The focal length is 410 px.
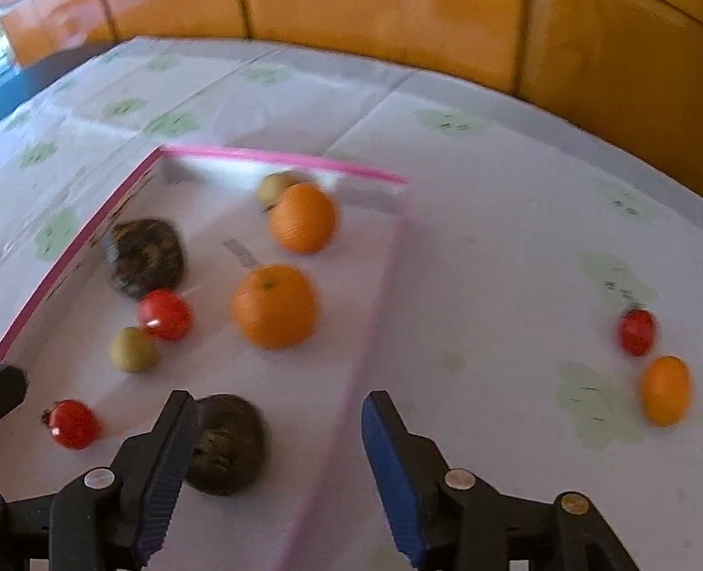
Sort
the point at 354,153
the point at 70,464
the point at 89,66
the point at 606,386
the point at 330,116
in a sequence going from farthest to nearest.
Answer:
the point at 89,66 > the point at 330,116 > the point at 354,153 > the point at 606,386 > the point at 70,464

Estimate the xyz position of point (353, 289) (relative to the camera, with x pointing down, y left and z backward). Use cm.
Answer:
(0.2, -0.1, -22.4)

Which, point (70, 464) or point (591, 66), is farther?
point (591, 66)

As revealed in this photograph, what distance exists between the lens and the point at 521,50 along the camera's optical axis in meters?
0.349

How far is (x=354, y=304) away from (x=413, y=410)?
64 millimetres

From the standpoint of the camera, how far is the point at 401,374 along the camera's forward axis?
0.200 meters

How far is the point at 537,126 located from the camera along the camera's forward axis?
34.1 centimetres

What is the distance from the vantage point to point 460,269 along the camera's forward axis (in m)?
0.241

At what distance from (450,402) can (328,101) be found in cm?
28.9

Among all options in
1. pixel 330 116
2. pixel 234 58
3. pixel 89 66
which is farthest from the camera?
pixel 89 66

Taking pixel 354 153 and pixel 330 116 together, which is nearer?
pixel 354 153

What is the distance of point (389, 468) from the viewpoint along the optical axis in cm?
8.8

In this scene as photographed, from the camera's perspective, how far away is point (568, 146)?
32.5 centimetres

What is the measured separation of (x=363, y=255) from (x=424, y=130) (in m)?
0.153

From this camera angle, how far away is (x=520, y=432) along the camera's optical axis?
18.3 cm

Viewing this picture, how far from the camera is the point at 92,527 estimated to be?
5.2 cm

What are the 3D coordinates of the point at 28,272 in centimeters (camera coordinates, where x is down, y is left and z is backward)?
(-1.1, 23.9, -23.6)

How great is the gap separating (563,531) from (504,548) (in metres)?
0.015

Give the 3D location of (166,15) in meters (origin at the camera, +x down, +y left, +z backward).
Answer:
(-0.461, 0.287, -0.526)

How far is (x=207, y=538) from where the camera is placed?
0.474 feet

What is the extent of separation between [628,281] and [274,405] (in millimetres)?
246

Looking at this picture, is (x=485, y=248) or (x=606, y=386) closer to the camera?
(x=606, y=386)

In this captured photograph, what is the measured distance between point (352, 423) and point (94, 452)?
0.130m
